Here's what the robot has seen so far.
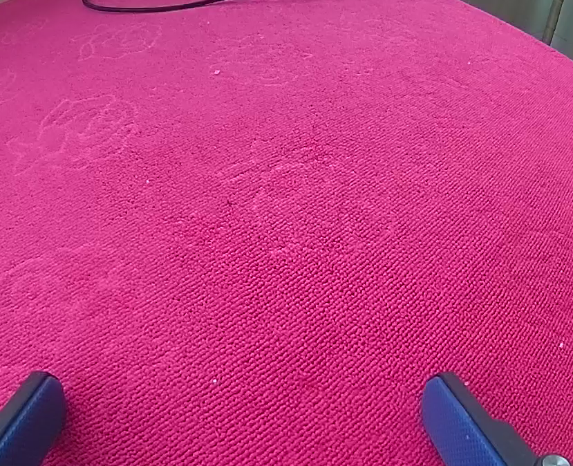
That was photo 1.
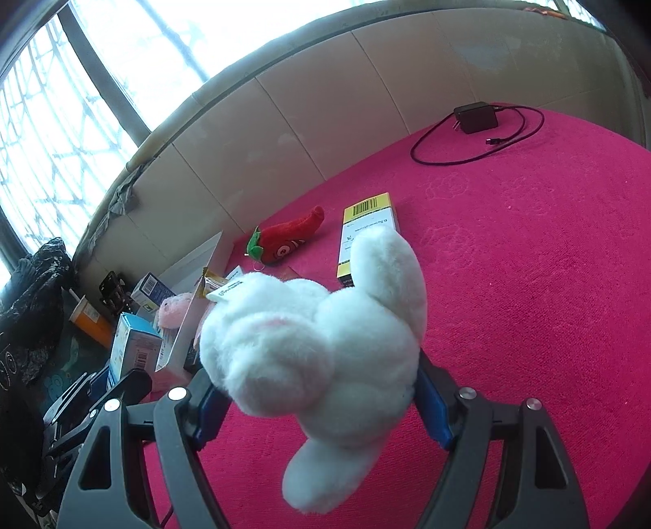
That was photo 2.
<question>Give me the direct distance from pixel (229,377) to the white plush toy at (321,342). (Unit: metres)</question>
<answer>0.029 m</answer>
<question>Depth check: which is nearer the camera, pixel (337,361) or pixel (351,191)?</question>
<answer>Pixel (337,361)</answer>
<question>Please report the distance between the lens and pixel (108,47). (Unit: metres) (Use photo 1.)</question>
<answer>0.244 m</answer>
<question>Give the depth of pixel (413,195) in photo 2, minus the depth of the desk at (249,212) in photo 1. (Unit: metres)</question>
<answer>0.120 m</answer>
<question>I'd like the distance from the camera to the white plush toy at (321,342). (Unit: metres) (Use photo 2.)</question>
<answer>0.073 m</answer>
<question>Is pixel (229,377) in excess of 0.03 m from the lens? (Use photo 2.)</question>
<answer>Yes</answer>
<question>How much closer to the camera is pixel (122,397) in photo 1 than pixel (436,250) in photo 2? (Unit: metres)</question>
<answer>0.094 m</answer>
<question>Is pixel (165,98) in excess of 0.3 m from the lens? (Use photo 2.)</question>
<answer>Yes</answer>
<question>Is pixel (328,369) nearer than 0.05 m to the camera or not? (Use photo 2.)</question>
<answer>No</answer>
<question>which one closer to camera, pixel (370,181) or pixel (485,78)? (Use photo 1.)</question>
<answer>Pixel (370,181)</answer>
